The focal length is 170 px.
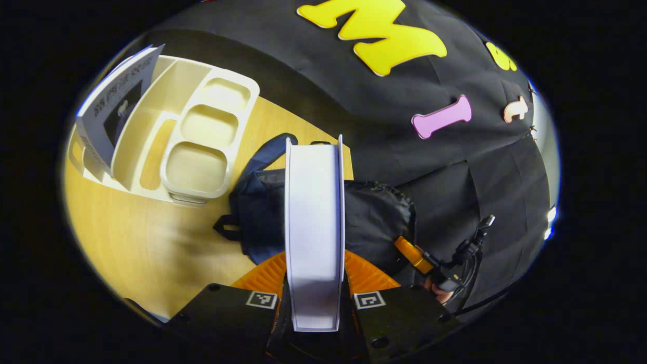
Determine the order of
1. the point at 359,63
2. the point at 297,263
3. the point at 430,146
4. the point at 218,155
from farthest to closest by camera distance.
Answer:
the point at 430,146 > the point at 359,63 > the point at 218,155 > the point at 297,263

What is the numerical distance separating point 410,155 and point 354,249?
63.0cm

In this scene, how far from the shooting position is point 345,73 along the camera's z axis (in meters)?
0.372

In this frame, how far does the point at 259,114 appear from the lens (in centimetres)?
45.2

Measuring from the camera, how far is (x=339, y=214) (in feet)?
0.336

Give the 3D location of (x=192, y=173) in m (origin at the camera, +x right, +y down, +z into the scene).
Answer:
(-0.179, -0.013, 0.174)

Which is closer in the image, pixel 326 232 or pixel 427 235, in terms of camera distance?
pixel 326 232

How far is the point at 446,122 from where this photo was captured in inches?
18.98

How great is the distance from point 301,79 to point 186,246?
1.837 feet

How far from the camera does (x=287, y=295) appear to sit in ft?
0.244

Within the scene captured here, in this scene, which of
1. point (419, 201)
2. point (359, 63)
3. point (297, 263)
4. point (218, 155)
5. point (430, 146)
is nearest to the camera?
point (297, 263)

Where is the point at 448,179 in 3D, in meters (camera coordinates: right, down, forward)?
(0.649, -0.017, 0.683)

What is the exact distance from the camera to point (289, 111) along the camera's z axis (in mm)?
545

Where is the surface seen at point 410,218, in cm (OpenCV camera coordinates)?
(19.0, 8.9, 31.8)

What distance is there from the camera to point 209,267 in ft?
0.802

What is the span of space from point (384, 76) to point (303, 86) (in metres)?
0.245

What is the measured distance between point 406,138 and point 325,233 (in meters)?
0.699

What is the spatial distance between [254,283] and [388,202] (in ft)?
1.038

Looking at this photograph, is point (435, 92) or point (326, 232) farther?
point (435, 92)

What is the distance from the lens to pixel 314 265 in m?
0.095

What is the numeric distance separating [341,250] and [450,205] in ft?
2.833

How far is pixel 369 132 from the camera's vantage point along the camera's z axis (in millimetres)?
642

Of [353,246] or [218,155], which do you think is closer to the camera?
[218,155]
